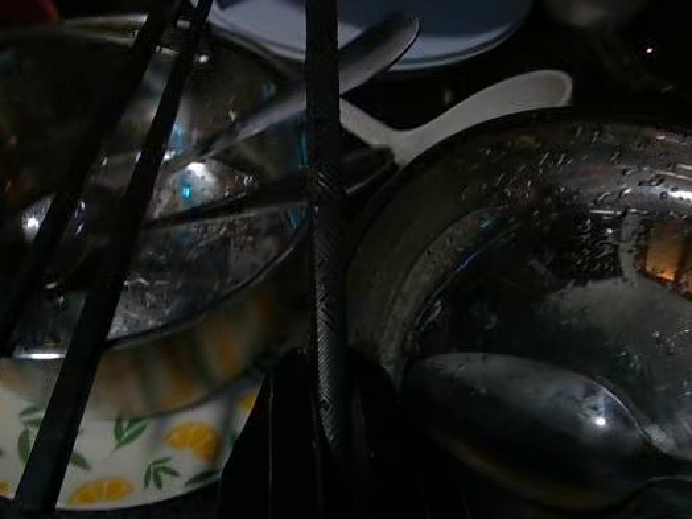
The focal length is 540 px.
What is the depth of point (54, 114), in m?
0.205
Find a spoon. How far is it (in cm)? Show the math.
Position in the image: (538, 427)
Opposite edges: (519, 493), (579, 373)
Apparent size = sqrt((579 - 519)**2 + (493 - 373)**2) = 134 px
Actual size ~ 4.1 cm
Depth = focal length * actual size / apparent size = 540 * 4.1 / 134 = 16.5 cm
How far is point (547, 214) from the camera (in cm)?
16.6
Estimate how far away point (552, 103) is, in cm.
19.4
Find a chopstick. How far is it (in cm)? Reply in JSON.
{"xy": [40, 486], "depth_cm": 8.9}
